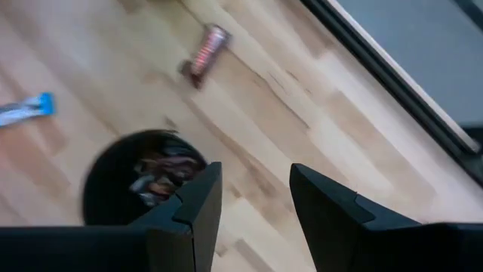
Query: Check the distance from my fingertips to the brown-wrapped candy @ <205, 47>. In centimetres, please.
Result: 29.0
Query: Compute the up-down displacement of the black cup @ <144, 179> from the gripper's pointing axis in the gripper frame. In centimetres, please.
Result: down 12.4
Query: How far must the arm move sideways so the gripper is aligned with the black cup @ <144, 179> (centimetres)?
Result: left 14.5
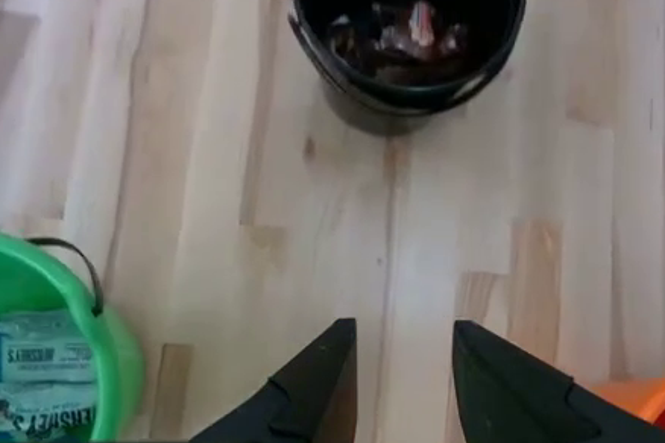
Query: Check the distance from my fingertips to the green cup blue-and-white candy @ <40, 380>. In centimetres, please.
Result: 30.5
